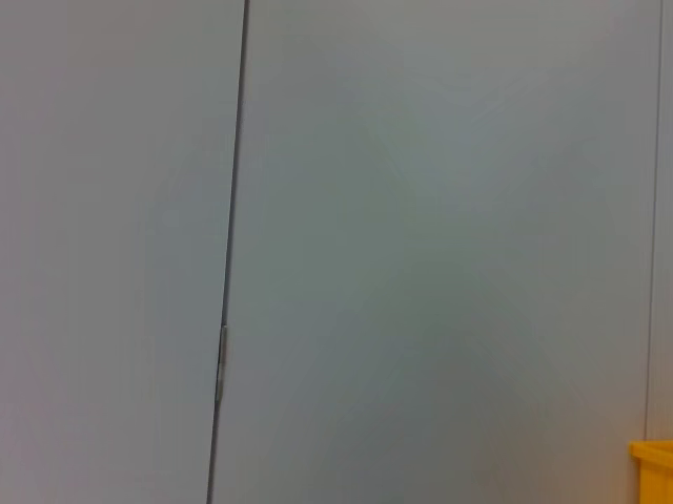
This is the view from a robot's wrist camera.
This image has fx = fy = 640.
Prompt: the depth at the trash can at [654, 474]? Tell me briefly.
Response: The trash can at [654, 474] appears at a camera distance of 0.544 m.

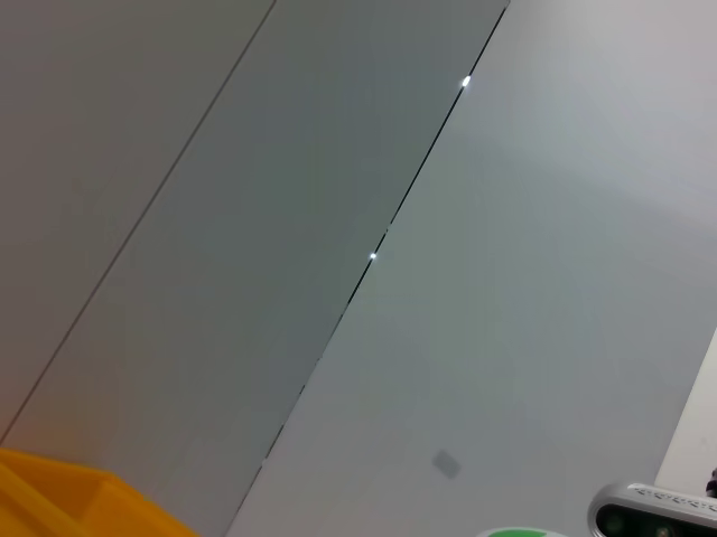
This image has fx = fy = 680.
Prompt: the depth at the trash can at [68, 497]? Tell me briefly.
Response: The trash can at [68, 497] appears at a camera distance of 0.514 m.

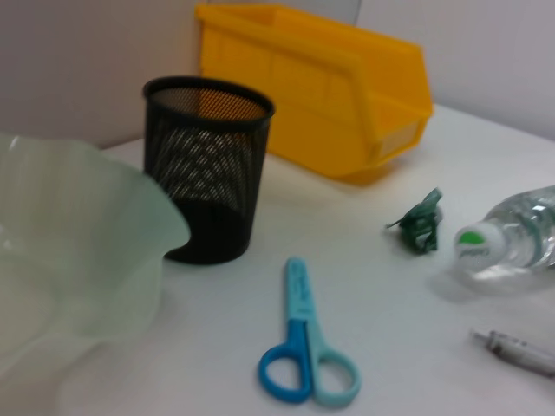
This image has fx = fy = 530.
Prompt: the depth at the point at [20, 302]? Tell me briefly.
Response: The point at [20, 302] appears at a camera distance of 0.288 m.

